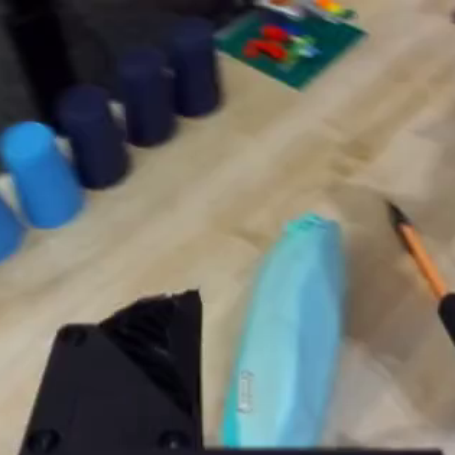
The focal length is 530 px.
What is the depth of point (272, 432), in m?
0.391
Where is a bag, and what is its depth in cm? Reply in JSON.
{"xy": [289, 332], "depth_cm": 41.5}
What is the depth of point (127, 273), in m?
0.562
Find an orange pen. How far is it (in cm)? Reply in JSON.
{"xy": [418, 253], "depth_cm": 55.1}
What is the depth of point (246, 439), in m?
0.416
